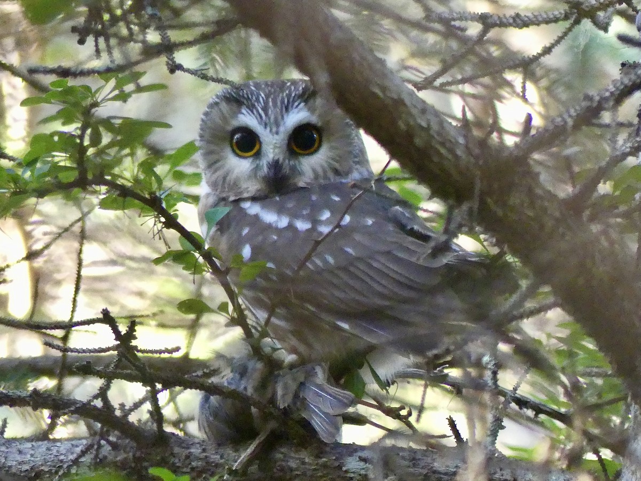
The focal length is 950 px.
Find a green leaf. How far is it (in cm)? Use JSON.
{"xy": [118, 203], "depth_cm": 35.1}
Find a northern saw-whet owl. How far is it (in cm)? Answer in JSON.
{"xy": [321, 247], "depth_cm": 44.5}
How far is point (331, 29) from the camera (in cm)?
35.0
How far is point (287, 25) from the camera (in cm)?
33.2
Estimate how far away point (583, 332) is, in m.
0.41
